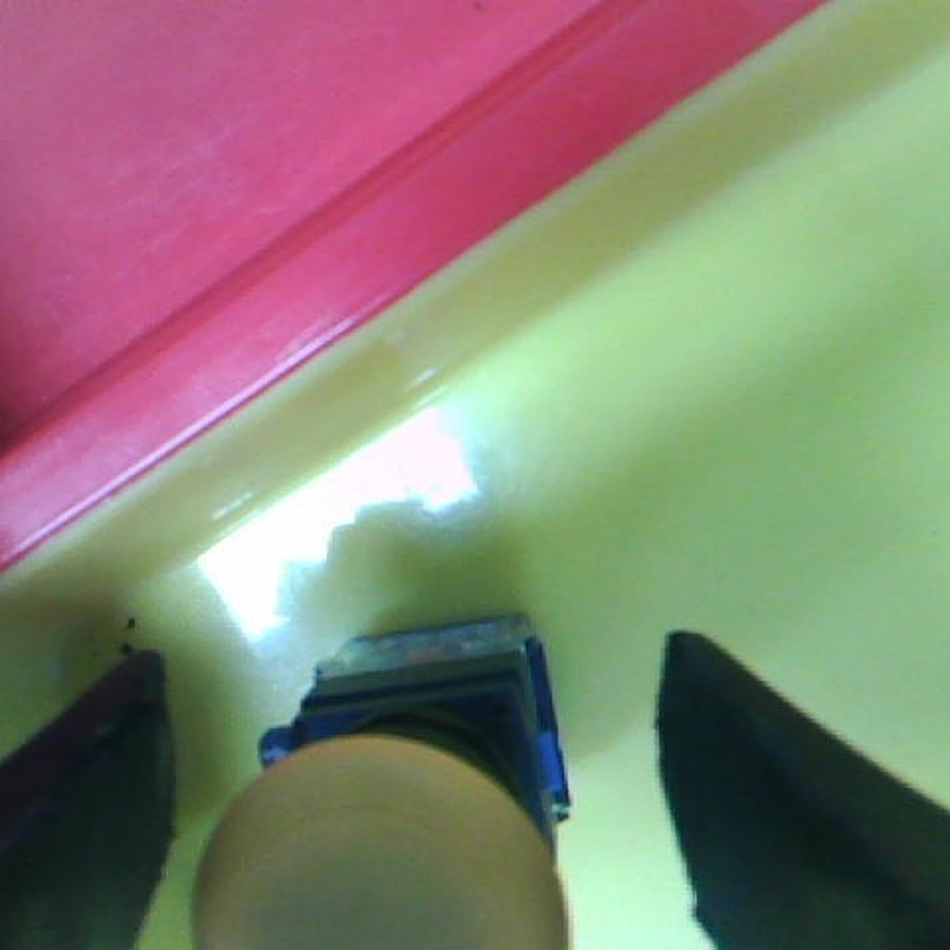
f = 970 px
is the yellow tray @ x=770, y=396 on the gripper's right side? yes
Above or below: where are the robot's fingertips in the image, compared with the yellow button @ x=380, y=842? The robot's fingertips appear above the yellow button @ x=380, y=842 in the image.
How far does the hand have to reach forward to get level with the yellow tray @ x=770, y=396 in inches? 1.7in.
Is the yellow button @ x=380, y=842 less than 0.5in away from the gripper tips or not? no
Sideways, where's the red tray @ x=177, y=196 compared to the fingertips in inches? It's 1.5in left.
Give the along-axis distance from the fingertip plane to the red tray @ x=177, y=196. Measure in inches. 2.5in more.
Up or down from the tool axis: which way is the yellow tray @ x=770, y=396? The gripper should go up.
